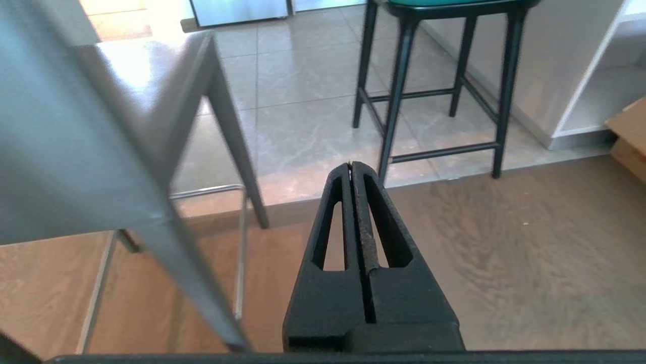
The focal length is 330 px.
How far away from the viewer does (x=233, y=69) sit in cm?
178.1

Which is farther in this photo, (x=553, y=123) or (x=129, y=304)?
(x=553, y=123)

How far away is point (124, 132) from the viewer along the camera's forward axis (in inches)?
10.47

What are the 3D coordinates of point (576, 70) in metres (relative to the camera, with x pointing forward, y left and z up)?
(0.916, -0.715, 0.318)

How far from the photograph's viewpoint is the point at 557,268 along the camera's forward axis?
2.750 feet

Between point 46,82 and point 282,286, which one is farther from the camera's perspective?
point 282,286

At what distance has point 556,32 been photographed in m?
0.965

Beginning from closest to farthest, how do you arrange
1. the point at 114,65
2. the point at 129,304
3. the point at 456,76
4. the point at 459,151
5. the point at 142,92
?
the point at 142,92 < the point at 114,65 < the point at 129,304 < the point at 459,151 < the point at 456,76

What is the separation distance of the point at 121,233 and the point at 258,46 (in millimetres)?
1471

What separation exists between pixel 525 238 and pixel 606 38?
0.553m

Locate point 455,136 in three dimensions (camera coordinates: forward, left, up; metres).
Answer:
(1.243, -0.501, 0.174)

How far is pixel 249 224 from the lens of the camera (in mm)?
1007

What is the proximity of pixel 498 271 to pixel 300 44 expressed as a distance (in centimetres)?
164.9

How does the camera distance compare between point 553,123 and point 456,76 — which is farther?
point 456,76

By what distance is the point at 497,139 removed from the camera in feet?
3.237

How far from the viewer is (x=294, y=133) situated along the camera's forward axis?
4.352 ft

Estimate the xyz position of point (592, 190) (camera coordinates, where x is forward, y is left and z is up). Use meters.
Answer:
(1.014, -0.842, -0.028)

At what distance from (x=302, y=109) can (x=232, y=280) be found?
0.834m

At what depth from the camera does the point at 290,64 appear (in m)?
1.775

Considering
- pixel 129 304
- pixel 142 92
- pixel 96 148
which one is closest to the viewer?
pixel 96 148

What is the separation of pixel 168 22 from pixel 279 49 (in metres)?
1.063

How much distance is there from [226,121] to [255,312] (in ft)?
1.550

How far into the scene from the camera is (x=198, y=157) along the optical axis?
125.0cm
